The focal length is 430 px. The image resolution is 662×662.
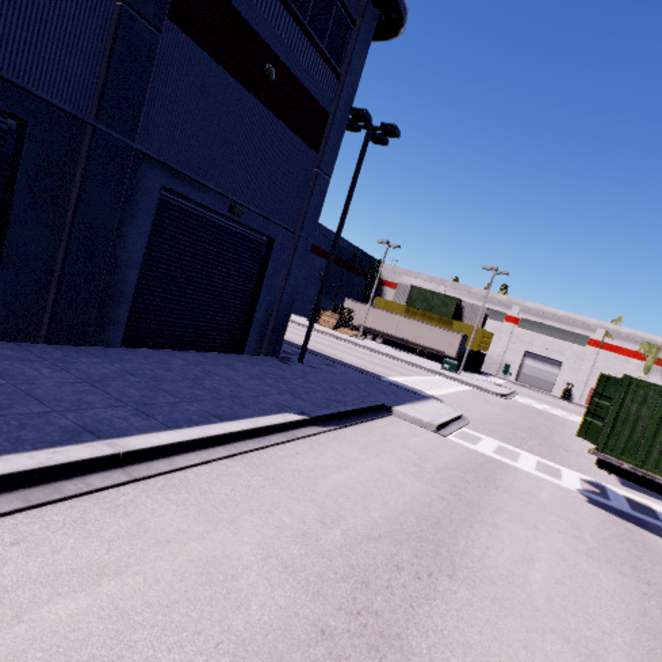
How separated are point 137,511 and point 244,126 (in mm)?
11708

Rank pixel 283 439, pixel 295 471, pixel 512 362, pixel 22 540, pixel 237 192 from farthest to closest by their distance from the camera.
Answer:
pixel 512 362 → pixel 237 192 → pixel 283 439 → pixel 295 471 → pixel 22 540

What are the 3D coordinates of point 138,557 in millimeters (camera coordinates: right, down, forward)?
(-1993, 2389, 4568)

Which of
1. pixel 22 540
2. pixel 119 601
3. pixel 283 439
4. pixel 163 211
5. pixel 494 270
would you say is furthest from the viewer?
pixel 494 270

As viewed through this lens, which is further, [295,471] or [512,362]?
[512,362]

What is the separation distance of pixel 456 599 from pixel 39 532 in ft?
15.8

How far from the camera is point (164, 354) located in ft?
42.2

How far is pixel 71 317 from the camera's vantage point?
10.7 m

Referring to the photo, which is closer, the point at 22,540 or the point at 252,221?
the point at 22,540

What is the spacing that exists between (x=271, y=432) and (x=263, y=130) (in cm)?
985

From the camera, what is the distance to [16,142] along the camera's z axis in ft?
31.1

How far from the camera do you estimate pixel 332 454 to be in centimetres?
926

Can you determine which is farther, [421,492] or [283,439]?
[283,439]

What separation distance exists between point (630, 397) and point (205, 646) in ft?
36.3

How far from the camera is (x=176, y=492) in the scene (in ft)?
19.9

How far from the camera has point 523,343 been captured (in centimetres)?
5762

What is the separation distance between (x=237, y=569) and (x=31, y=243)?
8.53 meters

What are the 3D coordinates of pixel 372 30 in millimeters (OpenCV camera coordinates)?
(1703, -11253, 17292)

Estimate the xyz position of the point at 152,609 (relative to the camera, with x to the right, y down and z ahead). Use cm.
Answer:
(-161, 255, 391)

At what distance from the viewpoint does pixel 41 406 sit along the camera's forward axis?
702 centimetres

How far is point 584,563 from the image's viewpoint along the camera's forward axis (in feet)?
23.5

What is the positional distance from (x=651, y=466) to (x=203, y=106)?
1476cm

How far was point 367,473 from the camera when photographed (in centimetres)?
872
